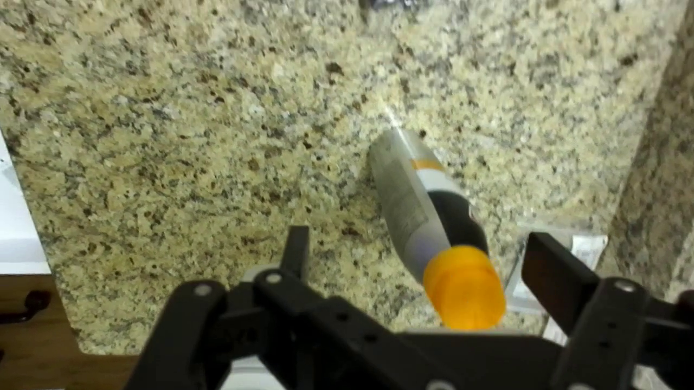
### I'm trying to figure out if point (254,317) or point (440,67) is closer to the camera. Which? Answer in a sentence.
Of point (254,317) and point (440,67), the camera is closer to point (254,317).

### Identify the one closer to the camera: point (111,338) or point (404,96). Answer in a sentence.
Of point (111,338) and point (404,96), the camera is closer to point (404,96).

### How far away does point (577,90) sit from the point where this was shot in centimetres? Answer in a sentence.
From where the picture was taken, point (577,90) is about 33.2 cm away.

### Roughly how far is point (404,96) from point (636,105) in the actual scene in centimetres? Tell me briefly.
Straight-line distance, point (404,96) to point (636,105): 20.1 cm.

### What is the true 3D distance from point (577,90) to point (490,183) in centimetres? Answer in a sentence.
Taking depth into account, point (577,90) and point (490,183) are 10.3 cm apart.

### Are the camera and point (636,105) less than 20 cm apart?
No

